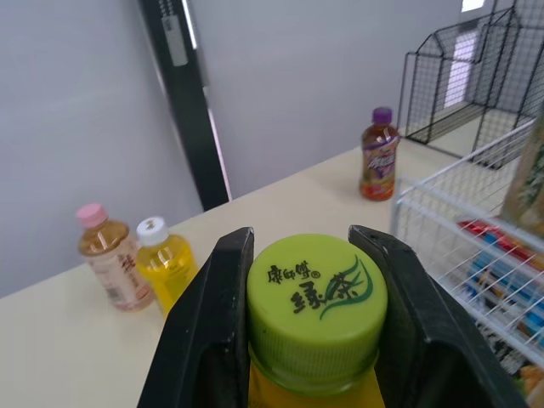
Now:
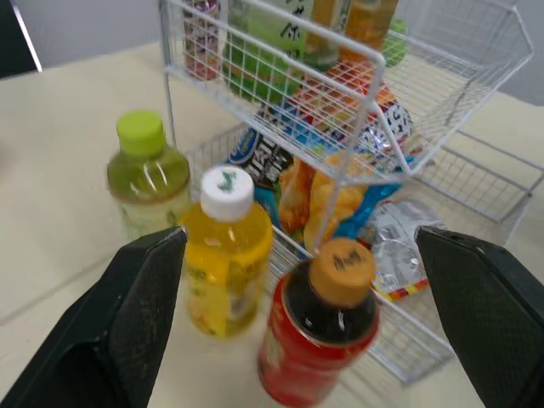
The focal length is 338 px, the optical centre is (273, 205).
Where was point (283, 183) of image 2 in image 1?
[529, 380]
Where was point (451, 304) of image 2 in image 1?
on the gripper
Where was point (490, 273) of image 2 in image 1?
on the gripper
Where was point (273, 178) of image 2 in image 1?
[510, 372]
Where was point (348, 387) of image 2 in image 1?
out of view
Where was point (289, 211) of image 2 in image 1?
out of view
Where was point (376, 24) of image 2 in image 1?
out of view
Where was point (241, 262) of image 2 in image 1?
out of view
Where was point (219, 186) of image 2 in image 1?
out of view
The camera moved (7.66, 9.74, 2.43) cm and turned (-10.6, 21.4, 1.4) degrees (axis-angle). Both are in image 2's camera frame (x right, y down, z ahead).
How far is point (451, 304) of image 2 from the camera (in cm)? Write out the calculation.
Match in image 1: it moves with the camera, so can't triangulate
Estimated depth ≈ 8.3 cm
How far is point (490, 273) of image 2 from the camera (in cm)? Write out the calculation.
Match in image 1: it moves with the camera, so can't triangulate
Estimated depth ≈ 6.9 cm
